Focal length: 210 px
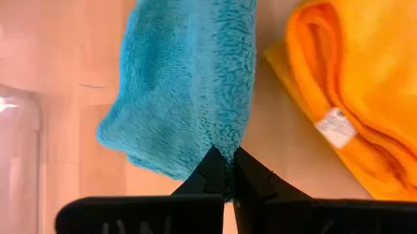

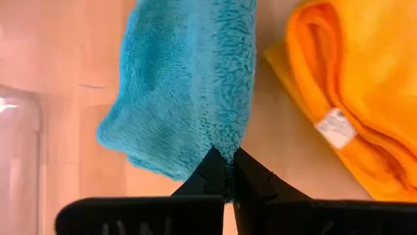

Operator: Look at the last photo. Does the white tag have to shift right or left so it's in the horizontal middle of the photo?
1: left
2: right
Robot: 1
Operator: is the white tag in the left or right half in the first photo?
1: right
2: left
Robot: 1
